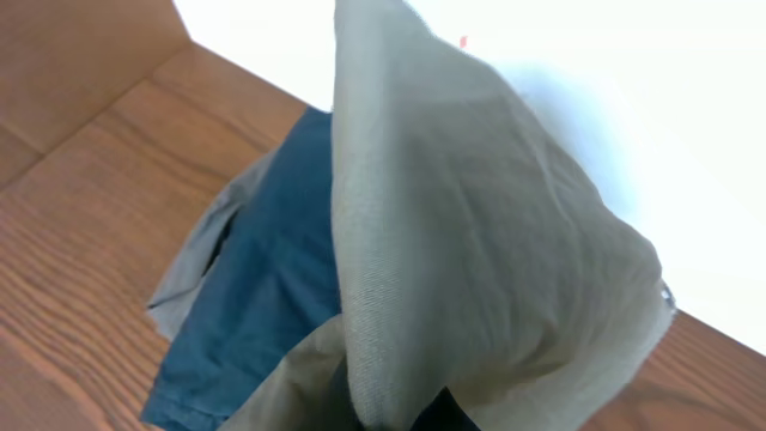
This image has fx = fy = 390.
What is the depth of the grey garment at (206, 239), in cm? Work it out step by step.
Physical size: about 15.9 cm
Edge pixels: (157, 328), (245, 170)
Size in pixels = sqrt((245 - 157)^2 + (328 - 170)^2) = 181 px
Depth = focal length * physical size / size in pixels = 390 * 15.9 / 181 = 34.3 cm
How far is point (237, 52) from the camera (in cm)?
44.4
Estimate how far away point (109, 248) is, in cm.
37.1
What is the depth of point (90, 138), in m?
0.425
